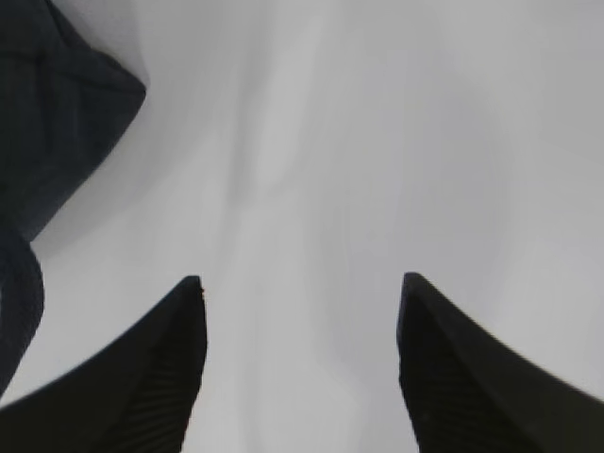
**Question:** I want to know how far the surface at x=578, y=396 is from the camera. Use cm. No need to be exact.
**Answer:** Around 7 cm.

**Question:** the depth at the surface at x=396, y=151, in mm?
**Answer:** Around 316 mm.

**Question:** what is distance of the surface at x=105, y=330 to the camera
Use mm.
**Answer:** Around 313 mm.

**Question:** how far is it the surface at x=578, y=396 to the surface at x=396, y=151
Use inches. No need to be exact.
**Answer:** Around 10 in.

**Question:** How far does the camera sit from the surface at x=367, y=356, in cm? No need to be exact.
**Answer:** Around 33 cm.

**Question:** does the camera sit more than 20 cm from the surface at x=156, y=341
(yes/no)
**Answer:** No.

